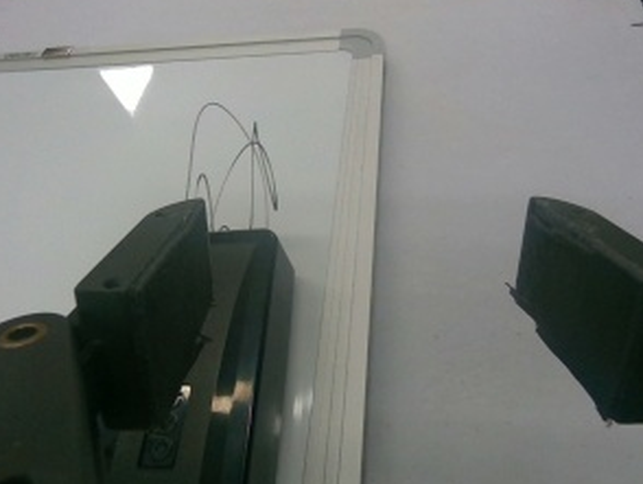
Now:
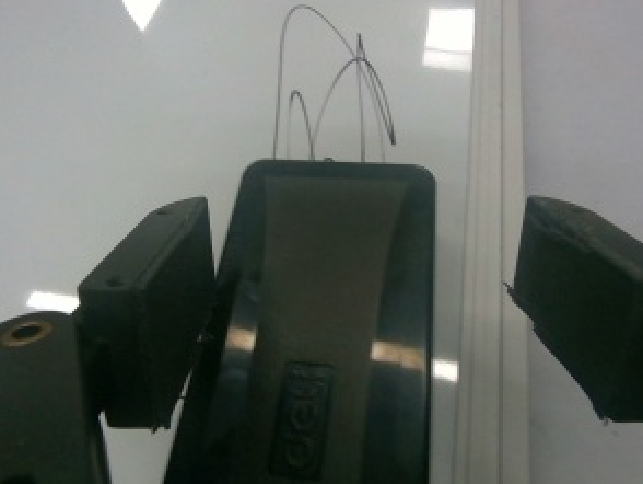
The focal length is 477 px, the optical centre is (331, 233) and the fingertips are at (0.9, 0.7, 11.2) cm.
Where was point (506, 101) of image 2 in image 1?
[365, 165]
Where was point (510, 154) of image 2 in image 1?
[364, 207]
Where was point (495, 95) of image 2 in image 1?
[358, 161]
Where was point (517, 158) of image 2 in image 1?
[371, 210]
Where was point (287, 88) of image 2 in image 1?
[196, 172]
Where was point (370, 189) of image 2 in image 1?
[230, 251]
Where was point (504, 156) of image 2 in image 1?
[359, 210]
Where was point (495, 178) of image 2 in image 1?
[353, 227]
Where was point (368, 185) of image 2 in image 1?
[229, 248]
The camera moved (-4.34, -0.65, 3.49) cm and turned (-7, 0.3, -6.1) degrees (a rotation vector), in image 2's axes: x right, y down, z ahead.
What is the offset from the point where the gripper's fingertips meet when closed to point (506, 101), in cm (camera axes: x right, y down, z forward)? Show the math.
Same point in image 1: (365, 165)
Lens distortion: small
Without the rotation = (365, 165) rotated by (7, -0.3, 6.1) degrees = (374, 108)
Parallax in x = 374 - 506 = -132 px
Pixels from centre = 374 - 331 = 43 px
Depth = (focal length × move right - pixels from centre × move ahead) / parallax = (477 × (-4.34) - 43 × 3.49) / (-132) = (-2070.18 - 150.07) / (-132) = -2220.25 / (-132) = 16.8 cm
Right of the camera = (x - centre x) × depth / focal length = (506 - 331) × 16.8 / 477 = 6.2 cm
Down from the camera = (y - centre y) × depth / focal length = (101 - 233) × 16.8 / 477 = -4.6 cm
From the fingertips = (right, down, depth) - fingertips = (6.2, -4.6, 16.8) - (0.9, 0.7, 11.2) = (5.3, -5.3, 5.6) cm
If I closed now, would that point be between the fingertips? no
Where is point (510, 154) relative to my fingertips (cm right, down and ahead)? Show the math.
Same point in image 1: (364, 207)
Lens distortion: small
Without the rotation = (364, 207) rotated by (7, -0.3, 6.1) degrees = (368, 152)
Parallax in x = 368 - 510 = -142 px
Pixels from centre = 368 - 331 = 37 px
Depth = (focal length × move right - pixels from centre × move ahead) / parallax = (477 × (-4.34) - 37 × 3.49) / (-142) = (-2070.18 - 129.13) / (-142) = -2199.31 / (-142) = 15.5 cm
Right of the camera = (x - centre x) × depth / focal length = (510 - 331) × 15.5 / 477 = 5.8 cm
Down from the camera = (y - centre y) × depth / focal length = (154 - 233) × 15.5 / 477 = -2.6 cm
From the fingertips = (right, down, depth) - fingertips = (5.8, -2.6, 15.5) - (0.9, 0.7, 11.2) = (4.9, -3.3, 4.3) cm
If I closed now, would that point be between the fingertips? no
